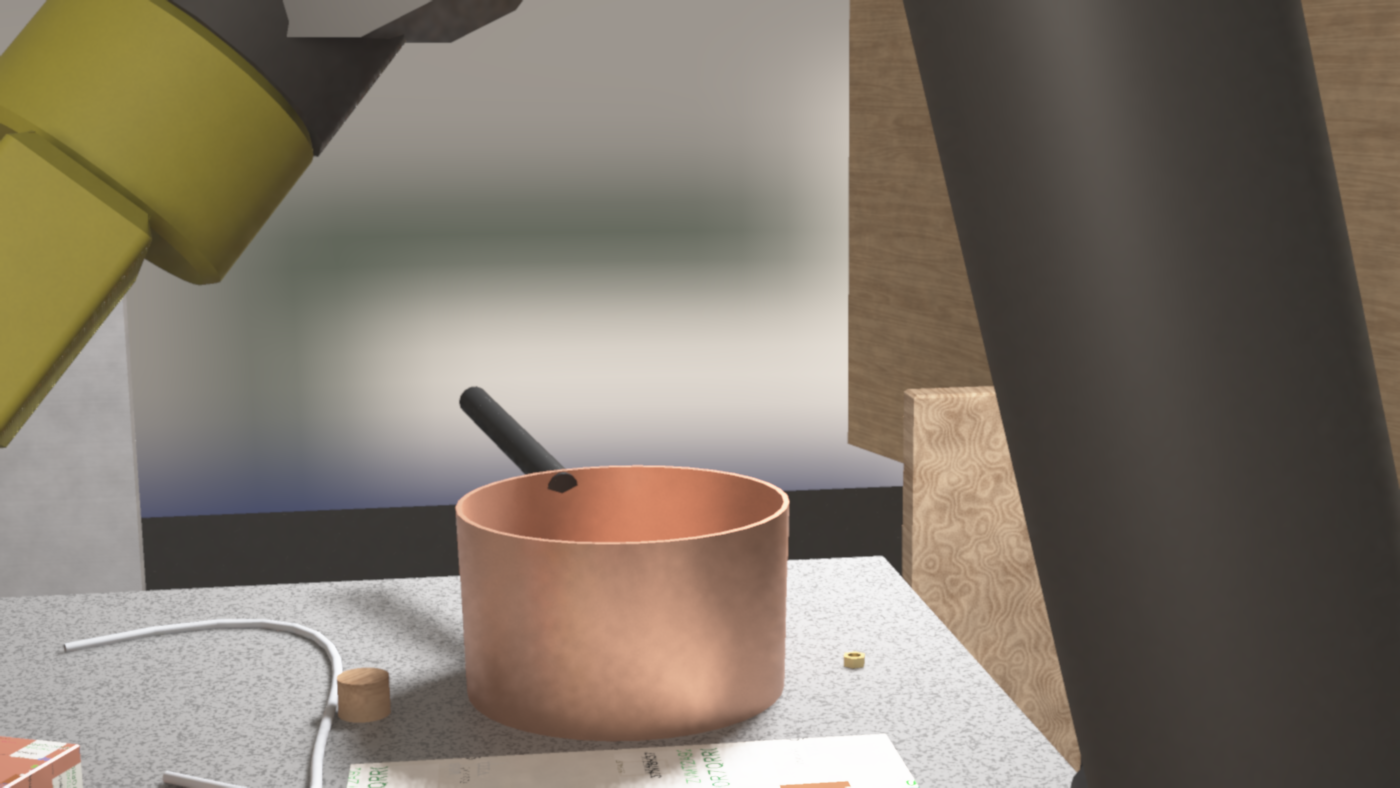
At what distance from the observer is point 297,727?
104.4 cm

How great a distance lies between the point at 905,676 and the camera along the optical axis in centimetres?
112.0

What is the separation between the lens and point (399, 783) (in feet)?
3.148

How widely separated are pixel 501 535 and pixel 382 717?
0.137m

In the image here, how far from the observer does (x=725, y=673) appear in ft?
3.381

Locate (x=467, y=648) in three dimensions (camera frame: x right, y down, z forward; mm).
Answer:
(-138, 151, 1076)

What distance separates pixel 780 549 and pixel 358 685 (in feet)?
0.843

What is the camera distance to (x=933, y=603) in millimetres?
2415

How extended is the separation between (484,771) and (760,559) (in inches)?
7.73

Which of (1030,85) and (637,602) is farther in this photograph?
(637,602)

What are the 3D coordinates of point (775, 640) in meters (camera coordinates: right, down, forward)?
(0.044, 0.145, 1.067)

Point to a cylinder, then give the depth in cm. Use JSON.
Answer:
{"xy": [363, 694], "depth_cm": 104.8}

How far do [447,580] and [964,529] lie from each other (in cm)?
118.9

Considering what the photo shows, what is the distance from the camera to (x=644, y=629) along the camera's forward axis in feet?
3.297

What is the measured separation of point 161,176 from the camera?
41.5 centimetres

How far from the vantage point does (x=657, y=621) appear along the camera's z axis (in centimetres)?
100.6

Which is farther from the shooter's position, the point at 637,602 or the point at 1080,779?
the point at 637,602

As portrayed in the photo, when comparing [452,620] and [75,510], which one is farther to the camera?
[75,510]
